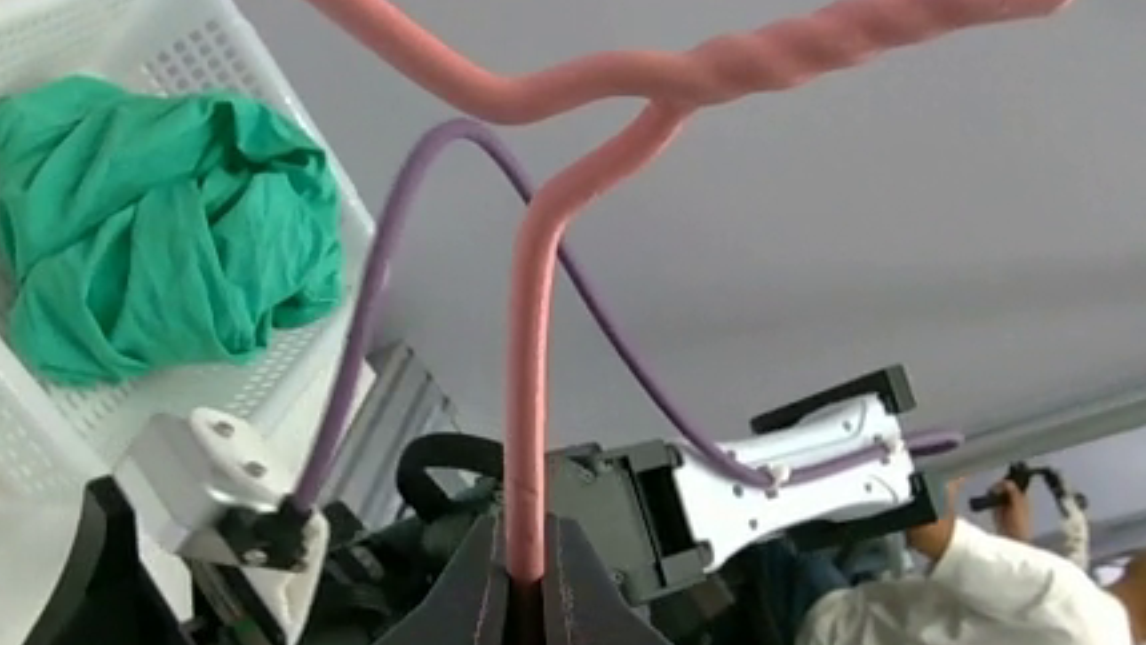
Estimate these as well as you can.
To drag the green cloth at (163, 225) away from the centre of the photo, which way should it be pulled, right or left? Left
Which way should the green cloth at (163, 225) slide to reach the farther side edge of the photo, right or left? Right
